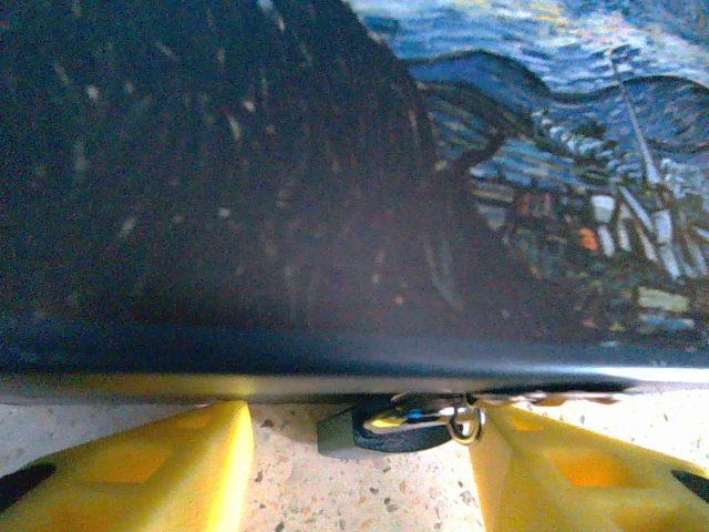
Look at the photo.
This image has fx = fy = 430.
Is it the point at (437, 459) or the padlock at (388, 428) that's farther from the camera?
Looks like the point at (437, 459).
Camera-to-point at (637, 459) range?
Maybe 6.6 cm.
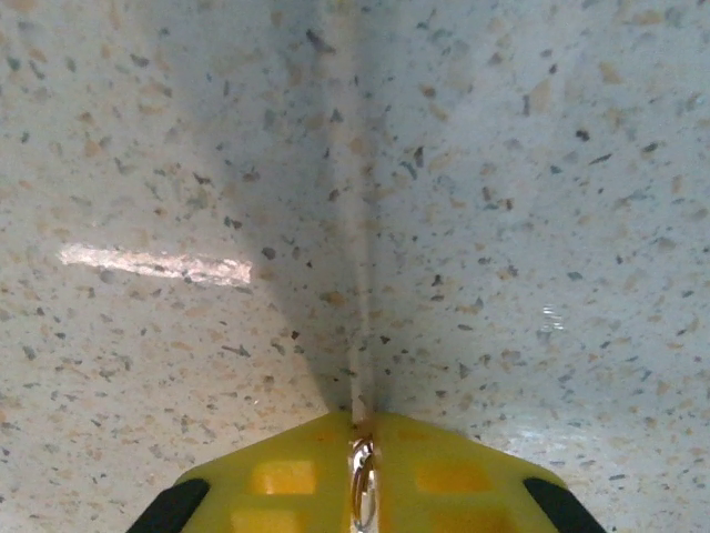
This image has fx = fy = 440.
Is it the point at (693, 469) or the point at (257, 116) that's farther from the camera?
Looks like the point at (693, 469).
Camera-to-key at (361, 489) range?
Maybe 9.2 cm.
